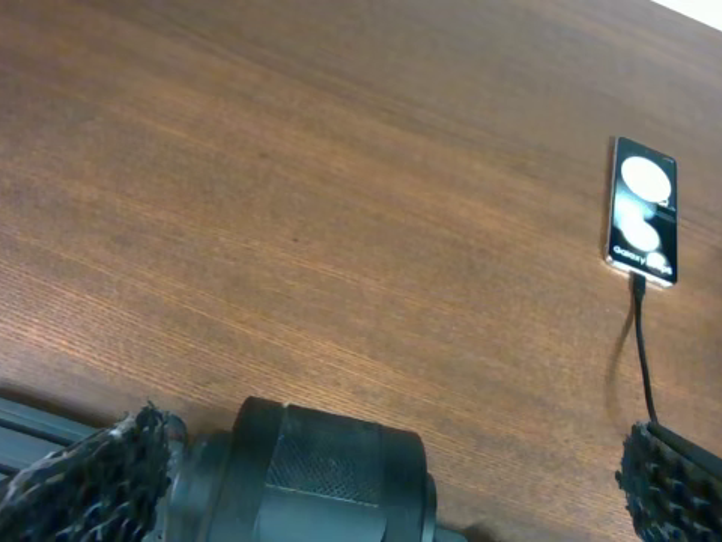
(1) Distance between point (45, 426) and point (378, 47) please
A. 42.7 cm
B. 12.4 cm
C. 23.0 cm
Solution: A.
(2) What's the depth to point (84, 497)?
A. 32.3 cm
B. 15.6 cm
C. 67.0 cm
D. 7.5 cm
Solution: D.
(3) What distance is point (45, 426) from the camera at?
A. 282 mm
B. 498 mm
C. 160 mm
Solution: A.
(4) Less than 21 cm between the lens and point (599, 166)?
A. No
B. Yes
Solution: A.
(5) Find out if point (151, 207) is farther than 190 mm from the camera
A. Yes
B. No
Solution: A.
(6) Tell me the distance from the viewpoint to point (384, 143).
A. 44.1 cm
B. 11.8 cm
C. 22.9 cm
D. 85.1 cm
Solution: A.
